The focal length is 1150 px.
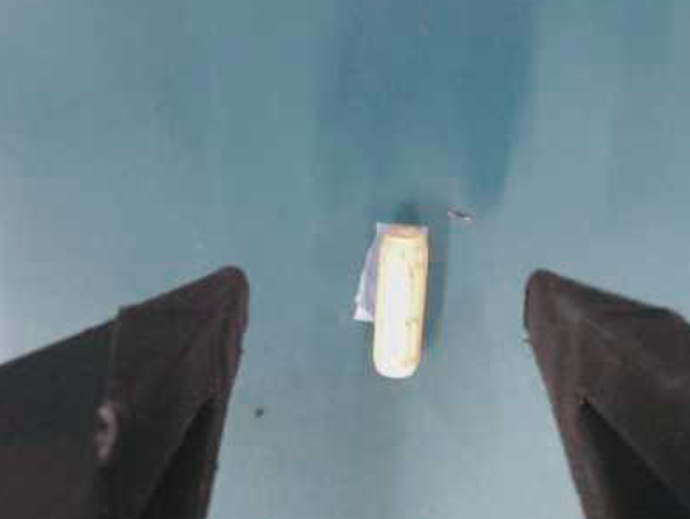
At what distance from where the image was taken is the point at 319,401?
188 millimetres

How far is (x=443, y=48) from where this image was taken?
0.550 feet

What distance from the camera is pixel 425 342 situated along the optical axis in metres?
0.184

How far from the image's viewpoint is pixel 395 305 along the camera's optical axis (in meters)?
0.174

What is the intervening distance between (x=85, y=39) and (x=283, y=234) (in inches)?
1.64

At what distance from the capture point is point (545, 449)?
188mm

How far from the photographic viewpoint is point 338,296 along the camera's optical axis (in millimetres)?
182

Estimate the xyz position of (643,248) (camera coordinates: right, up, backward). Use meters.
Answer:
(0.045, 0.002, -0.173)

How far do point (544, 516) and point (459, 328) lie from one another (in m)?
0.037

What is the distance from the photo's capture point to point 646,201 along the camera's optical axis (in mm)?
170

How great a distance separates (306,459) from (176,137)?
0.191 feet

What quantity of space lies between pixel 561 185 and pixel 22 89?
0.082 metres

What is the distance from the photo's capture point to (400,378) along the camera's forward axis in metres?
0.186

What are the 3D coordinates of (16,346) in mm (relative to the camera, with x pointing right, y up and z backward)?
(-53, -14, -185)

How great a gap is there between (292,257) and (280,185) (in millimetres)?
12

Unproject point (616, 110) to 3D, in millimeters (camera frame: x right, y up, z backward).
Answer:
(39, 21, -166)

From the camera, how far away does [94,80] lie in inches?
6.73

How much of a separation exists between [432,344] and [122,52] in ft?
0.216
